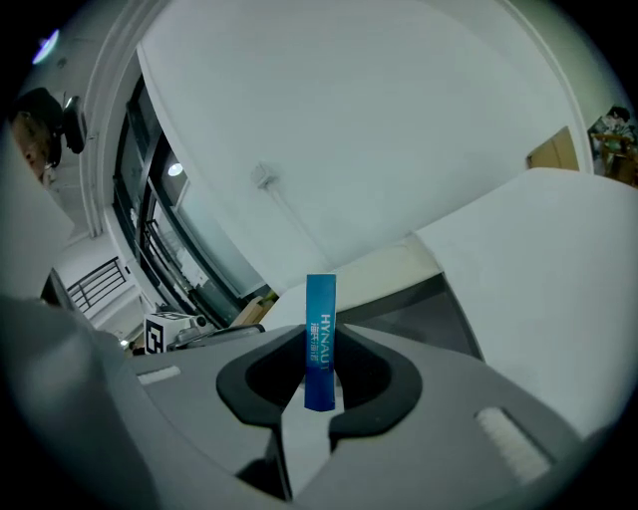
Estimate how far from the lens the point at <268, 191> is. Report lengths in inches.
approx. 24.0 inches
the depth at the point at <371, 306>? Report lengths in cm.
approx. 23.6 centimeters
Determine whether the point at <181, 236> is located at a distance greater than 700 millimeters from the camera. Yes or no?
yes
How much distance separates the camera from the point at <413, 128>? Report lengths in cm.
approx. 39.5 centimeters
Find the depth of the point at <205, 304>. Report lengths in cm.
approx. 177.4 centimeters
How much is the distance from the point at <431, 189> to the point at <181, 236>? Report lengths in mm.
approx. 2031 millimeters
